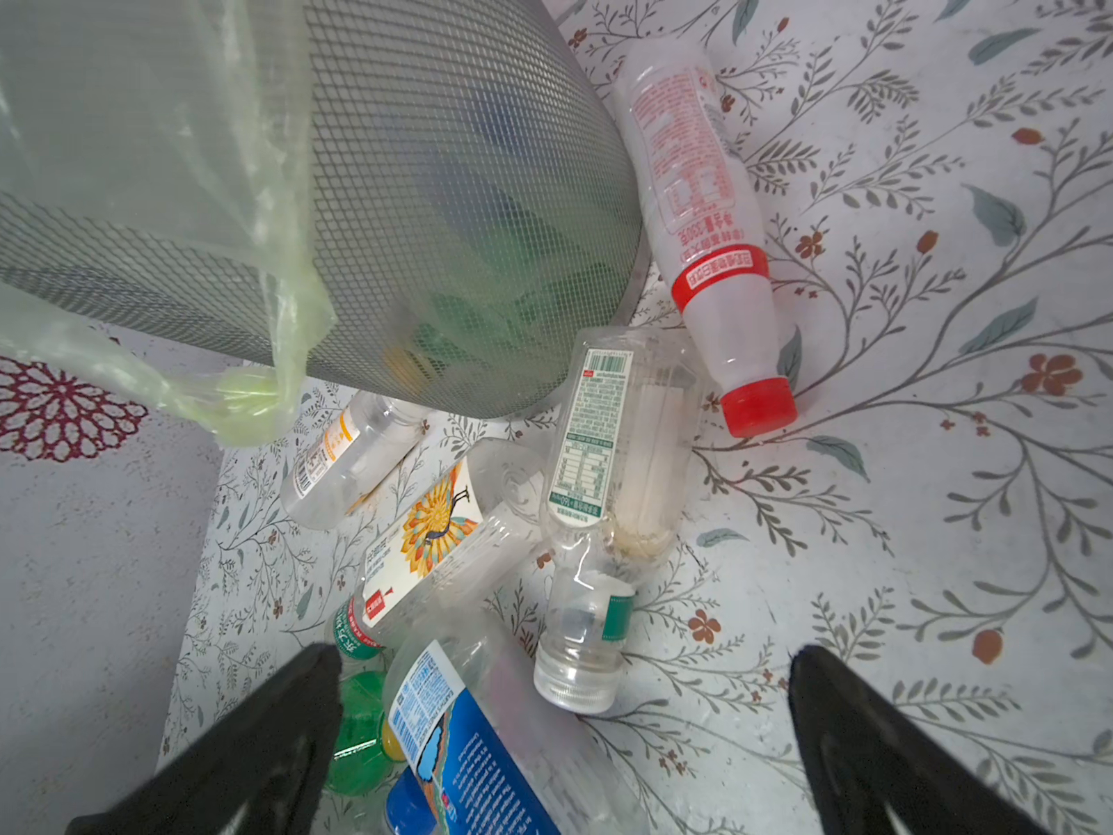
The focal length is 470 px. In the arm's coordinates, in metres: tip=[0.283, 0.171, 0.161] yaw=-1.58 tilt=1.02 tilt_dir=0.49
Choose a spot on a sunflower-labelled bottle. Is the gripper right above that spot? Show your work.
Sunflower-labelled bottle: at (458, 541)
Where the gripper would land: (773, 634)
Gap right in the picture ~ -0.126 m
Gap up in the picture ~ 0.041 m
Picture right, in the arm's axes = (cos(yaw), sin(yaw)) = (cos(-1.58), sin(-1.58)) = (-0.009, -1.000)
Picture up, in the arm's axes = (-sin(yaw), cos(yaw)) = (1.000, -0.009)
Move = gap right * picture right + gap up * picture up = -0.126 * (-0.009, -1.000) + 0.041 * (1.000, -0.009) = (0.042, 0.126) m
Target = tip + move = (0.283, 0.171) + (0.042, 0.126) = (0.325, 0.297) m
Length of the move = sqrt(0.042**2 + 0.126**2) = 0.133 m
Lined up (within 0.02 m)? 0.133 >= 0.02, so no
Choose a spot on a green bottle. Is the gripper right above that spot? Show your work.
Green bottle: at (366, 755)
Where the gripper would land: (773, 634)
Gap right in the picture ~ -0.224 m
Gap up in the picture ~ -0.063 m
Picture right, in the arm's axes = (cos(yaw), sin(yaw)) = (cos(-1.58), sin(-1.58)) = (-0.009, -1.000)
Picture up, in the arm's axes = (-sin(yaw), cos(yaw)) = (1.000, -0.009)
Move = gap right * picture right + gap up * picture up = -0.224 * (-0.009, -1.000) + (-0.063) * (1.000, -0.009) = (-0.061, 0.225) m
Target = tip + move = (0.283, 0.171) + (-0.061, 0.225) = (0.222, 0.396) m
Length of the move = sqrt((-0.061)**2 + 0.225**2) = 0.233 m
Lined up (within 0.02 m)? 0.233 >= 0.02, so no
